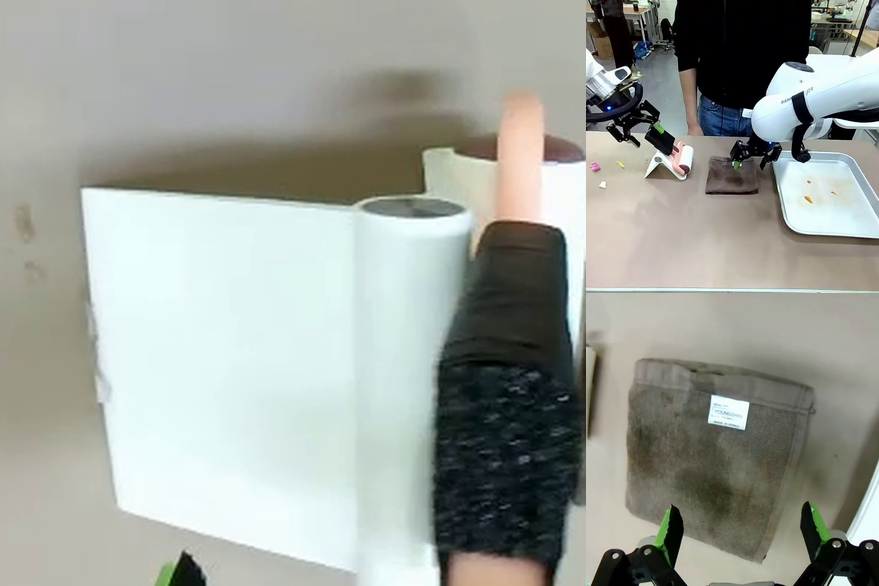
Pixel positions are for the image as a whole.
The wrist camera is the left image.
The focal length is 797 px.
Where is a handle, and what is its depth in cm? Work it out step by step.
Position in the image: (505, 432)
Edges: (434, 424), (577, 430)
Apparent size = √((577 - 434)² + (430 - 424)²) = 143 px
True size ≈ 2.0 cm
Depth = focal length × true size / apparent size = 797 × 2.0 / 143 = 11.1 cm
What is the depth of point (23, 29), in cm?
18.8
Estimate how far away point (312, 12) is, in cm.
23.0
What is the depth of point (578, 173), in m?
0.224
